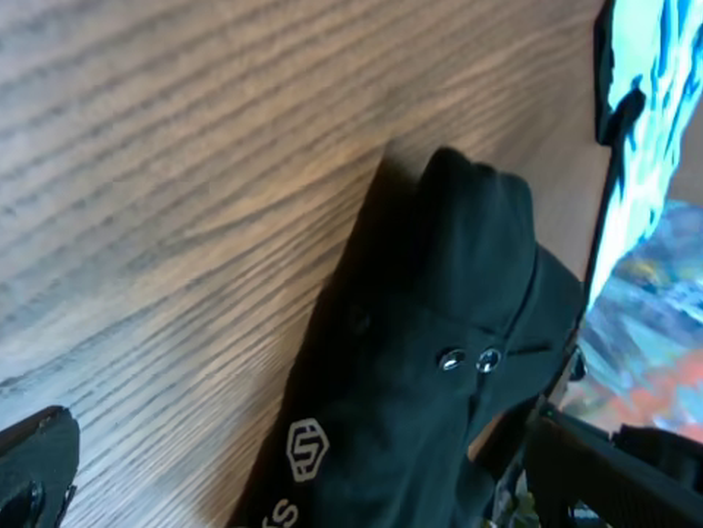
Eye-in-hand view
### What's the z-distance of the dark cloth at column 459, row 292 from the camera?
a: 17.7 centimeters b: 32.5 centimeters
a

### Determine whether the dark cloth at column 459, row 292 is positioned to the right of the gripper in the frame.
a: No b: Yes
b

